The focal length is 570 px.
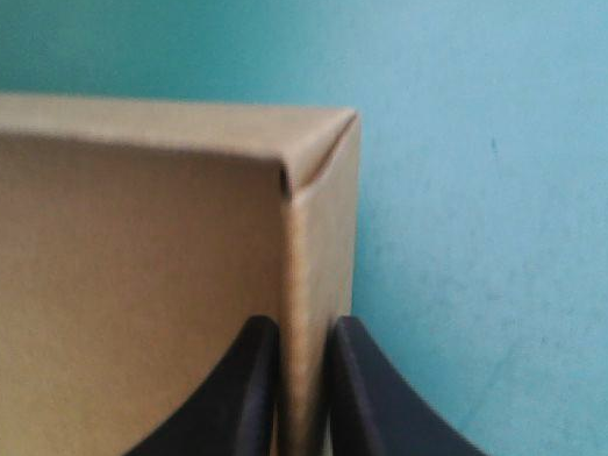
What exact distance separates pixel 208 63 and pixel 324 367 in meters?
0.180

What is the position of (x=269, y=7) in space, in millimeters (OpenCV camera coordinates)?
(-16, -102, 263)

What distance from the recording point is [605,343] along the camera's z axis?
0.749ft

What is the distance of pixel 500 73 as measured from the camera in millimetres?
247

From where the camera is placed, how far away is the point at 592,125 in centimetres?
24.0

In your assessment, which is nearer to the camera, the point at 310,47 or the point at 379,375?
the point at 379,375

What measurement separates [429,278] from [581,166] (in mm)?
77

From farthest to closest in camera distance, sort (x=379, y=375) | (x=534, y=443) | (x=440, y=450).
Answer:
1. (x=534, y=443)
2. (x=379, y=375)
3. (x=440, y=450)

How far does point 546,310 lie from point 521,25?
0.399 ft

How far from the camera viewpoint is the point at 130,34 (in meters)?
0.268

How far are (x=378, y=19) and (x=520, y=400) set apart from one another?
171 millimetres

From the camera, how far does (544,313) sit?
0.232 m

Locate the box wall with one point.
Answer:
(305, 341)

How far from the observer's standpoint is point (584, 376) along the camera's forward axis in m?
0.228

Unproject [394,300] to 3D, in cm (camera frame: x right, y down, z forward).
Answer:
(3.7, 3.0, 23.8)

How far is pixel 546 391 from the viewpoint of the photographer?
22.8 cm

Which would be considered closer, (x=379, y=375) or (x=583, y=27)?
(x=379, y=375)

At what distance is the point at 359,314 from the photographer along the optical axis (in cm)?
23.9
